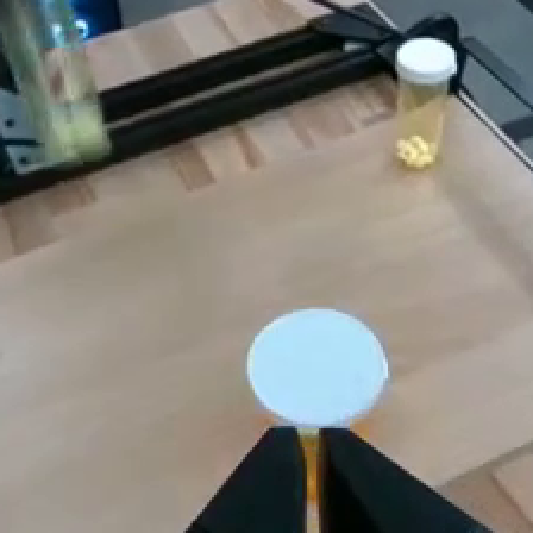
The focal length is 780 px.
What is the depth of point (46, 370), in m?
0.340
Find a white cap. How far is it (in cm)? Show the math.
Location: (315, 353)
Edges: (248, 368), (386, 368)
Apparent span = 386 - 248 = 138 px
Real span ≈ 4.4 cm
Depth = focal length * real span / apparent span = 780 * 4.4 / 138 = 24.9 cm
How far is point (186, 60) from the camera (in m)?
0.702
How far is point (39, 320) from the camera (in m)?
0.357
